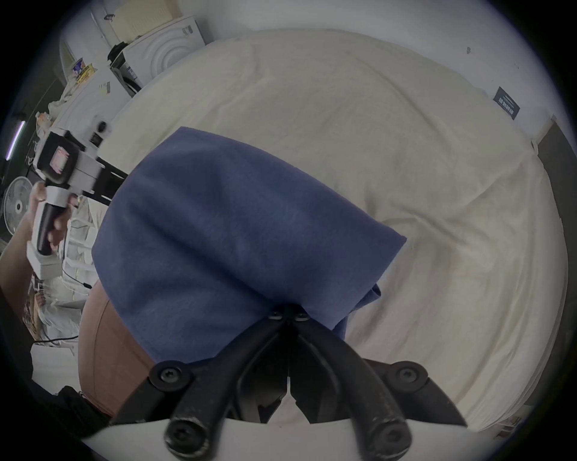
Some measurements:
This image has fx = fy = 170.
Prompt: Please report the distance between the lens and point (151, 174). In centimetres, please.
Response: 13.3 cm

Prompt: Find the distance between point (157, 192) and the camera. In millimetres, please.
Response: 125 mm

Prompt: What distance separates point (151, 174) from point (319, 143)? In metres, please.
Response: 0.170 m

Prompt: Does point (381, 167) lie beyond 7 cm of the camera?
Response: yes

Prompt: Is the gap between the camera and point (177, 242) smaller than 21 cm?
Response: yes

